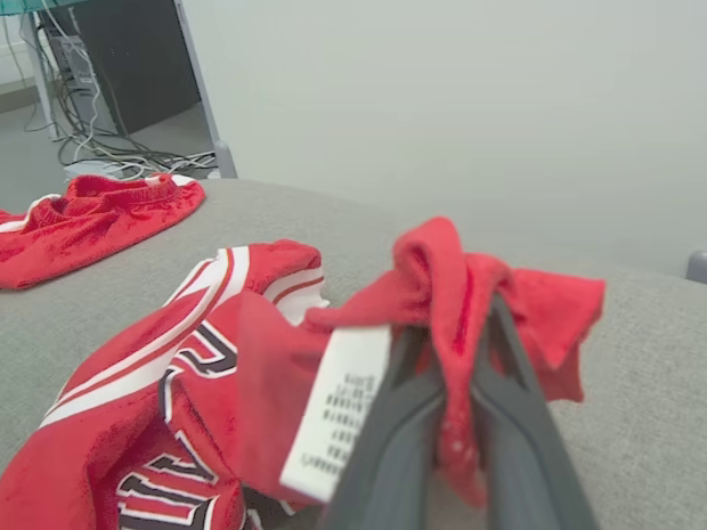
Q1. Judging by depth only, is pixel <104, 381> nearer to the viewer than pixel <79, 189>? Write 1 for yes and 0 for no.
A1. 1

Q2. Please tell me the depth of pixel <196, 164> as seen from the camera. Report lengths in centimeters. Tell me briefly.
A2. 175.7 cm from the camera.

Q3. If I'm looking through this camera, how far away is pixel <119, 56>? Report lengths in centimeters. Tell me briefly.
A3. Maybe 206.7 cm.

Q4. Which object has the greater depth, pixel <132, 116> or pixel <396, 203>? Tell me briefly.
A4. Farther: pixel <132, 116>

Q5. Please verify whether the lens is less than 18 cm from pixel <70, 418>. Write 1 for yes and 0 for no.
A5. 0

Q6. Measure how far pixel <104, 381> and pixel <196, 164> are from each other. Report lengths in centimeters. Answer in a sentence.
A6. That's roughly 157.2 cm.

